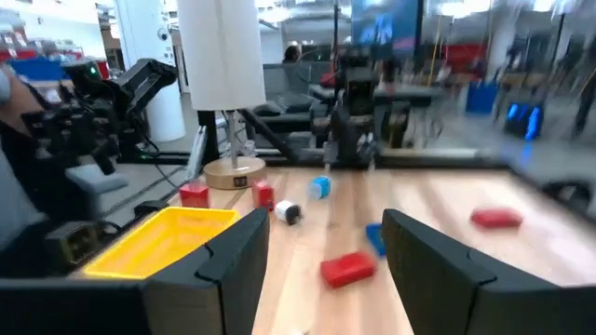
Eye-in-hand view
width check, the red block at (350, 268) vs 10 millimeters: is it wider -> Yes.
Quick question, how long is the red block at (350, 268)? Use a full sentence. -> The length of the red block at (350, 268) is about 67 millimeters.
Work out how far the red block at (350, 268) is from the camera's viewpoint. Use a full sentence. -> The red block at (350, 268) appears at a camera distance of 367 millimeters.
